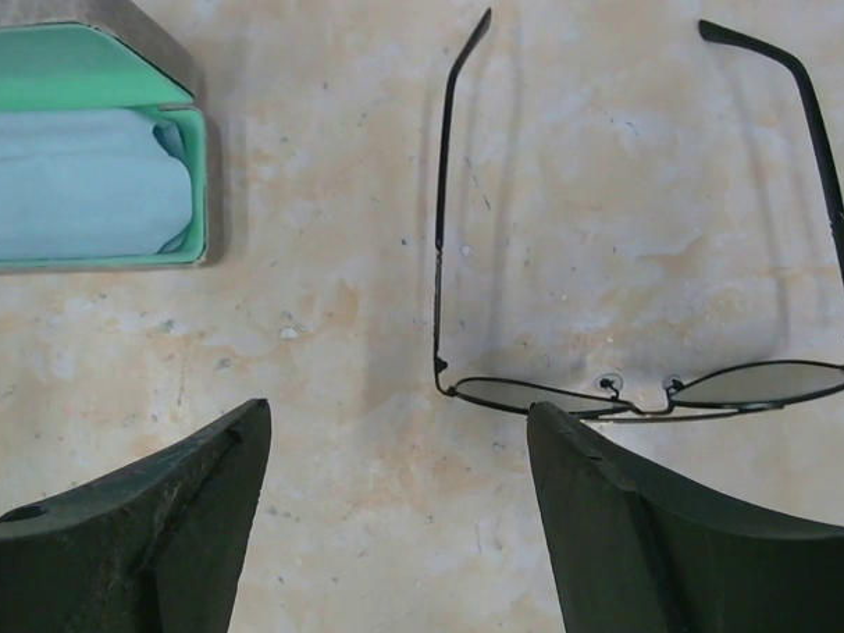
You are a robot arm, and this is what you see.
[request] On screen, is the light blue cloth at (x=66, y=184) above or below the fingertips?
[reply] above
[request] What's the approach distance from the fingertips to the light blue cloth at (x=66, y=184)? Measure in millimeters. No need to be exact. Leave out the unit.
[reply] 126
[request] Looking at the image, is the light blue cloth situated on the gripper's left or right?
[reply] left
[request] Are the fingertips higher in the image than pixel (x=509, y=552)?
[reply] yes
